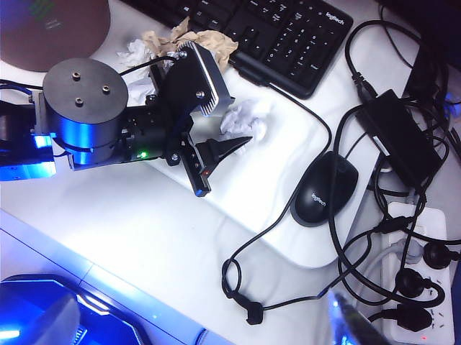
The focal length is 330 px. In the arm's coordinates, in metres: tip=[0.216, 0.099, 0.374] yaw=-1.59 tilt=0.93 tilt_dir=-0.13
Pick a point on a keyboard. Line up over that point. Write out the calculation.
Keyboard: at (290, 39)
Going straight down, the gripper lands at: (187, 298)
Error right in the picture ~ 0.119 m
Error up in the picture ~ 0.349 m
Picture right, in the arm's axes = (cos(yaw), sin(yaw)) = (cos(-1.59), sin(-1.59)) = (-0.019, -1.000)
Picture up, in the arm's axes = (-sin(yaw), cos(yaw)) = (1.000, -0.019)
Move = error right * picture right + error up * picture up = 0.119 * (-0.019, -1.000) + 0.349 * (1.000, -0.019) = (0.347, -0.126) m
Goal = tip + move = (0.216, 0.099) + (0.347, -0.126) = (0.563, -0.027) m
Distance to move = sqrt(0.347**2 + (-0.126)**2) = 0.369 m
Lined up to begin with (within 0.02 m)? 0.369 >= 0.02, so no
